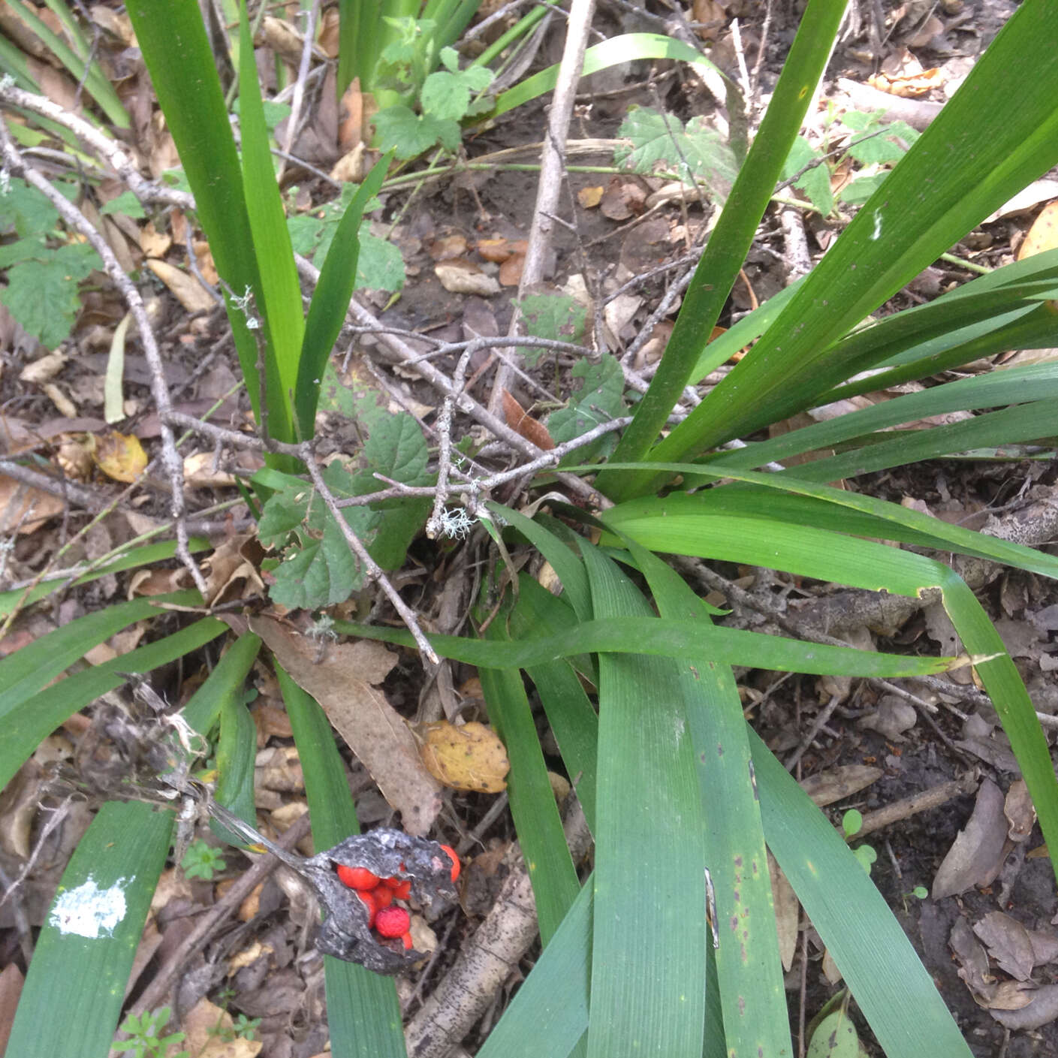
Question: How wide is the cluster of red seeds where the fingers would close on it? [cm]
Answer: 3.3 centimetres

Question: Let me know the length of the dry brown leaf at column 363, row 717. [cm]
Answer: 11.3 centimetres

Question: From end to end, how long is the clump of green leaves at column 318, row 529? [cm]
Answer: 9.0 centimetres

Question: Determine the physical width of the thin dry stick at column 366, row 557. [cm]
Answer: 0.4 centimetres

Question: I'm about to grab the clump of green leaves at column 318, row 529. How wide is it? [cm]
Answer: 6.4 centimetres

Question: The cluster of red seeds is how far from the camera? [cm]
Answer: 32.9 centimetres

